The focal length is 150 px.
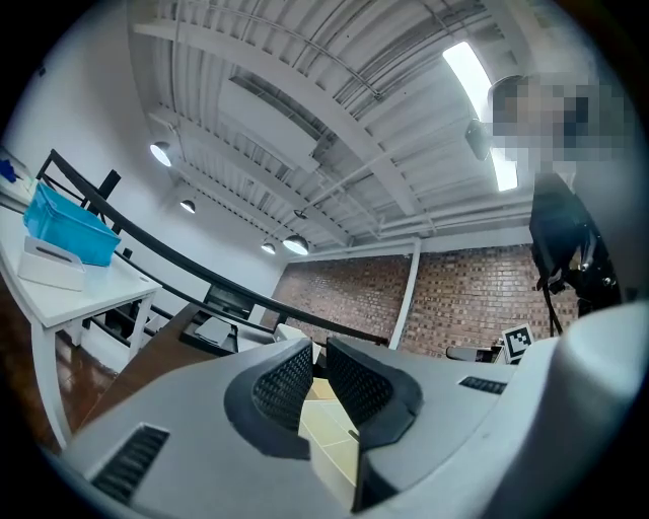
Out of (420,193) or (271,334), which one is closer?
(271,334)

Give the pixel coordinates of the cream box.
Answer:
(330, 431)

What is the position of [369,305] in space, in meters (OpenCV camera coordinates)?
(0.817, 0.869, 2.650)

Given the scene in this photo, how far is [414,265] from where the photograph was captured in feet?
7.09

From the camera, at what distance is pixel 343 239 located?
12.824 ft

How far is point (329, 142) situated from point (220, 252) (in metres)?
5.53

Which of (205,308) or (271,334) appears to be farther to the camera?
(271,334)

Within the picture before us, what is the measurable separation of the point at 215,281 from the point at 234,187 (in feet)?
13.89

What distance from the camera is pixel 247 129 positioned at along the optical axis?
1.68 meters

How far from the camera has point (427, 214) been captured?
1866mm

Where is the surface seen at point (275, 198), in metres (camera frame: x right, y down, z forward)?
(-1.299, -1.582, 3.804)

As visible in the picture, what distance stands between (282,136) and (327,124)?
0.65m

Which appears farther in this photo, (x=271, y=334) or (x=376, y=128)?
(x=376, y=128)

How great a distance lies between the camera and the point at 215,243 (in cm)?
519.2

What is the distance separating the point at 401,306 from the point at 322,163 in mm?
2592

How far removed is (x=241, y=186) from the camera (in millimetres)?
3796

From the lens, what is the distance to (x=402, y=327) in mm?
1869

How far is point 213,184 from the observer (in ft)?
12.93
